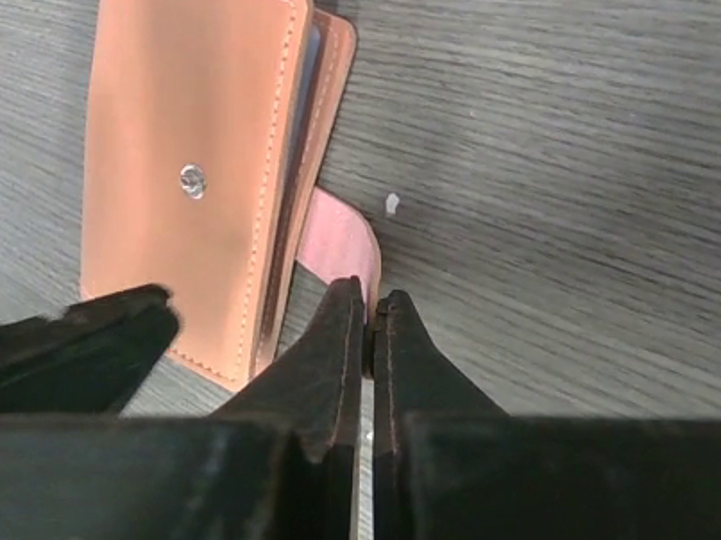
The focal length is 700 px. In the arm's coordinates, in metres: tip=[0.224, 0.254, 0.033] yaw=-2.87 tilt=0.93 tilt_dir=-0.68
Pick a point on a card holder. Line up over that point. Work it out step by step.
Card holder: at (195, 197)
Spot straight below the gripper: (420, 286)
Offset right in the image ≈ -0.055 m
Offset up in the image ≈ 0.018 m
Image right, in the arm's axes = (cos(yaw), sin(yaw)) = (cos(-2.87), sin(-2.87)) = (-0.963, -0.268)
Image up, in the arm's axes = (-sin(yaw), cos(yaw)) = (0.268, -0.963)
Move = offset right × image right + offset up × image up = -0.055 × (-0.963, -0.268) + 0.018 × (0.268, -0.963) = (0.058, -0.003) m
Target = tip + move = (0.224, 0.254) + (0.058, -0.003) = (0.282, 0.251) m
Length of the move = √(0.058² + (-0.003)²) = 0.058 m
Lined up to begin with (within 0.02 m)? 0.058 ≥ 0.02, so no
